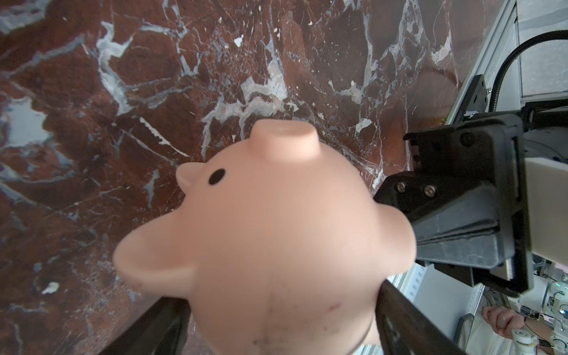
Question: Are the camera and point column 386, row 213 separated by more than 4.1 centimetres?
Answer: Yes.

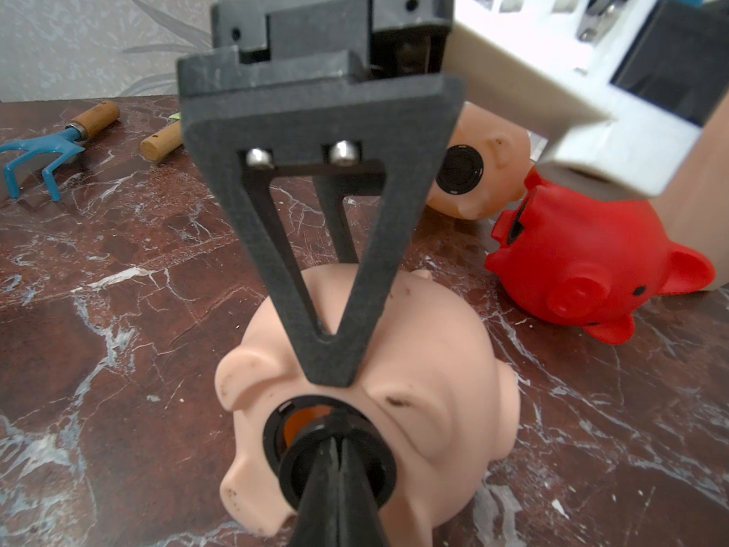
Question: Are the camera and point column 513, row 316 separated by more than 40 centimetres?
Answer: No.

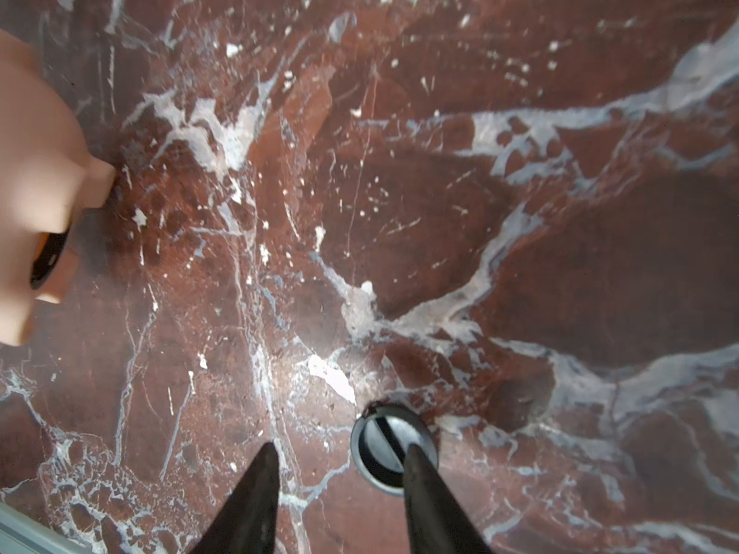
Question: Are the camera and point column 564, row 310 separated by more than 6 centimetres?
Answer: Yes.

